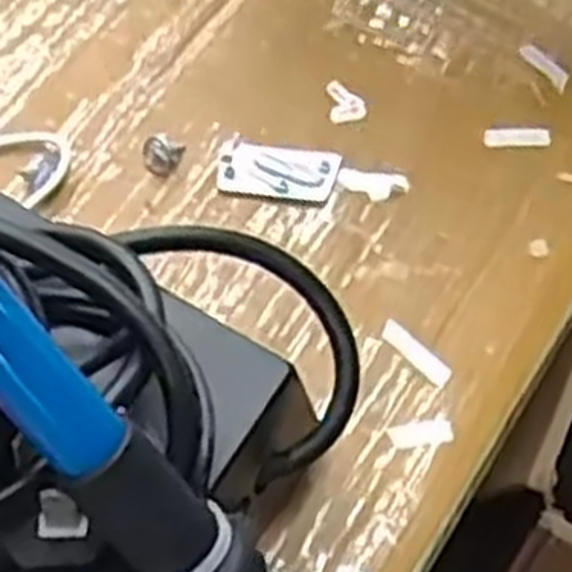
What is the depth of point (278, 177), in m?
0.334
